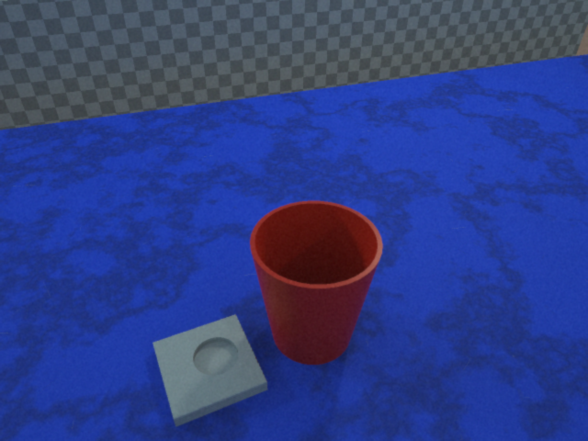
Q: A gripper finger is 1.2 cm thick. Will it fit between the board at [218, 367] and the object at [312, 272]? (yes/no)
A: Yes
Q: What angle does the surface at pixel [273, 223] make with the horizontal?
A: 82 deg
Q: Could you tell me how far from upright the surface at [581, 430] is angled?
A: 90 deg
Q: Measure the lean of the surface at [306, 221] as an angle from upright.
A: 8 deg
